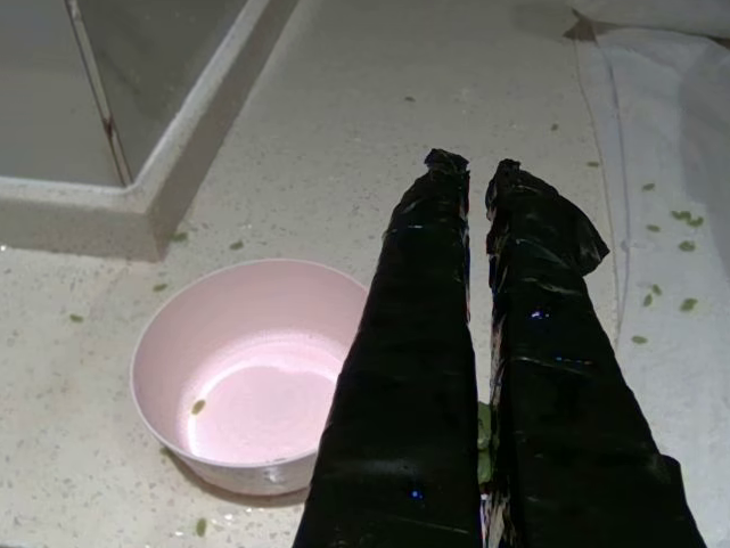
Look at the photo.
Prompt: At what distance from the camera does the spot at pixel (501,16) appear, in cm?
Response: 64.6 centimetres.

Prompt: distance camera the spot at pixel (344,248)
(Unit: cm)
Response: 44.8 centimetres.

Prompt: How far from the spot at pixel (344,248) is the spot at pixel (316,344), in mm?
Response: 83 millimetres.

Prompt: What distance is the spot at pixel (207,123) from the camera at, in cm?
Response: 49.4 centimetres.

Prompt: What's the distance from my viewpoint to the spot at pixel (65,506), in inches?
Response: 13.3 inches.

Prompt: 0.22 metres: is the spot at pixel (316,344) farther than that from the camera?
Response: Yes.

